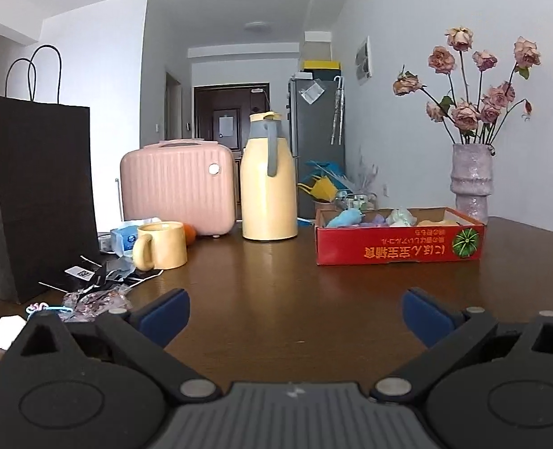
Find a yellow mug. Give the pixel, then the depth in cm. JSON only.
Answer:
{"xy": [161, 244], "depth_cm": 58.9}

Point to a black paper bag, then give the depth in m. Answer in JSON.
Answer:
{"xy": [42, 195], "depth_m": 0.461}

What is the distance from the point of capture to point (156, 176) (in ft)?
2.602

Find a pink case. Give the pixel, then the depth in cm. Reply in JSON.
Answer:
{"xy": [178, 186], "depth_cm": 80.4}

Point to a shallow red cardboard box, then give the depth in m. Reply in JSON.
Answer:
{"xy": [397, 248], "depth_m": 0.572}

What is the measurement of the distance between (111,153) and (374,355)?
10.035ft

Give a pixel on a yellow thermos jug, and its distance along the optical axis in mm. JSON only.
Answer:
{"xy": [267, 181], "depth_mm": 773}

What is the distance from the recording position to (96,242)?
2.043 feet

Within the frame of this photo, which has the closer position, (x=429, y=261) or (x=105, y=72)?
(x=429, y=261)

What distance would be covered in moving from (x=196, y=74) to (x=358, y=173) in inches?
129.61

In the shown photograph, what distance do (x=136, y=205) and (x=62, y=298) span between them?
0.401 metres

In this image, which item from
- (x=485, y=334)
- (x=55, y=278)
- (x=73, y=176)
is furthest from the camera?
(x=73, y=176)

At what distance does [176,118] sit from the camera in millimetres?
4199

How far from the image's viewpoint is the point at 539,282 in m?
0.412

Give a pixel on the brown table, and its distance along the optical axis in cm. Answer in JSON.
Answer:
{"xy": [281, 289], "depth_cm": 49.5}

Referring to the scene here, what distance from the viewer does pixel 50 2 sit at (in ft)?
7.282

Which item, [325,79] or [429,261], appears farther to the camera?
[325,79]

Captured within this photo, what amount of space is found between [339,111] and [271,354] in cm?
327.8

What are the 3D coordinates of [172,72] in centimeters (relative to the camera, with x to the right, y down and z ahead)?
(-131.9, -186.6, 373.2)

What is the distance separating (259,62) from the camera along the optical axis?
15.484 feet

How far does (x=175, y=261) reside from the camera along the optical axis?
2.003 feet

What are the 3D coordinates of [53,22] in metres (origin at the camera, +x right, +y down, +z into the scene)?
(-2.451, -2.107, 2.500)

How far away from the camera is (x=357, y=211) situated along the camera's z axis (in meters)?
0.719
